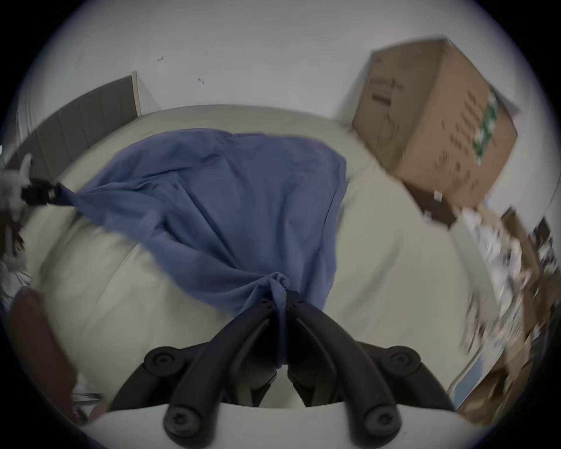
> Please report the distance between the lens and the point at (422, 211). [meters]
roughly 0.312 m
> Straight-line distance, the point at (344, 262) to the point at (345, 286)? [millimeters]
roughly 33 mm
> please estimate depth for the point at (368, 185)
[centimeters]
roughly 32.8 cm
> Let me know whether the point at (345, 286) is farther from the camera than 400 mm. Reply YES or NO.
NO
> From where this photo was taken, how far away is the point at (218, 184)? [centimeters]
roughly 22.9 cm
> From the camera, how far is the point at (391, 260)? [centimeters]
roughly 20.8 cm
